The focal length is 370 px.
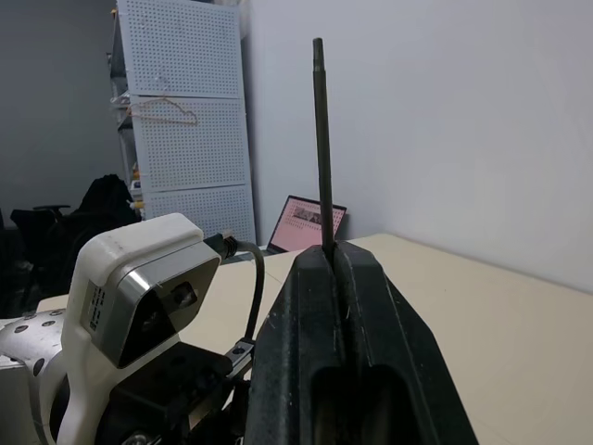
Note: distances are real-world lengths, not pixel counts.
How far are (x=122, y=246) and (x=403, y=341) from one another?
10.0cm

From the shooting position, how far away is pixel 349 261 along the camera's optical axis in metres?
0.079

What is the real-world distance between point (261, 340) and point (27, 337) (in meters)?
0.168

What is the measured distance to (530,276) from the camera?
2.061 ft

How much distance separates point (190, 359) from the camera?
0.165m

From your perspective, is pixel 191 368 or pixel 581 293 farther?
pixel 581 293

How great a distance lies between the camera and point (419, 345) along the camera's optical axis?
2.48 inches

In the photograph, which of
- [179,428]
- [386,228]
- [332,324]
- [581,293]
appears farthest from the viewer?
[386,228]

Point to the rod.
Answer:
[321,139]

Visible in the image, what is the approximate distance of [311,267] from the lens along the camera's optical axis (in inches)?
3.09

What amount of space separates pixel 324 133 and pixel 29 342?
0.175 metres

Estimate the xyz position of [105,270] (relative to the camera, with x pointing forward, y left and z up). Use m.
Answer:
(0.119, 0.061, -0.014)

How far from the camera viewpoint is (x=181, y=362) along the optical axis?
16.3cm

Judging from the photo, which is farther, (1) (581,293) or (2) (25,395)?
(1) (581,293)

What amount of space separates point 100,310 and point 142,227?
32 millimetres

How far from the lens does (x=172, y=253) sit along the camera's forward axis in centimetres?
13.6

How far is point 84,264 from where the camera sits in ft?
0.398

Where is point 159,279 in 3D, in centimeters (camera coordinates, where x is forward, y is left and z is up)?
(12.5, 4.6, -1.8)
